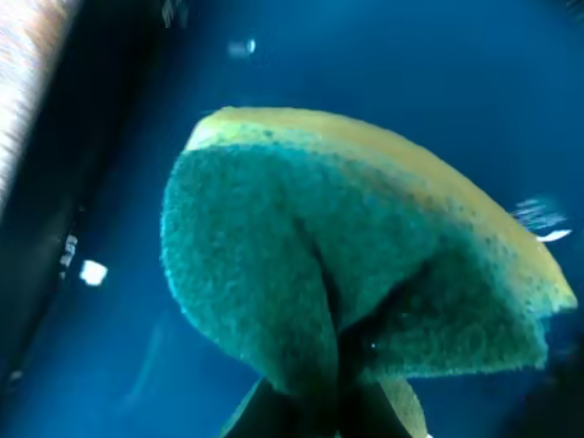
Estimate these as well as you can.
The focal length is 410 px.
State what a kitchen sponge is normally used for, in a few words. Washing dishes and wiping surfaces
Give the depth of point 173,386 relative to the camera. 6.0 inches.
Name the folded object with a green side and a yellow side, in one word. Sponge
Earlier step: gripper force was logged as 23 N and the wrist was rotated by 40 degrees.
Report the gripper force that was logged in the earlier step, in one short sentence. The logged gripper force was 23 N.
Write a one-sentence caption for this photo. A gripper pinches a green and yellow sponge above a blue surface.
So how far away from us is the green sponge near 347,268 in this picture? 2.6 inches.
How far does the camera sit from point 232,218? 2.7 inches.
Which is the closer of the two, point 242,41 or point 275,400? Point 275,400.
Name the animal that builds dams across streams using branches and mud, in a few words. The beaver
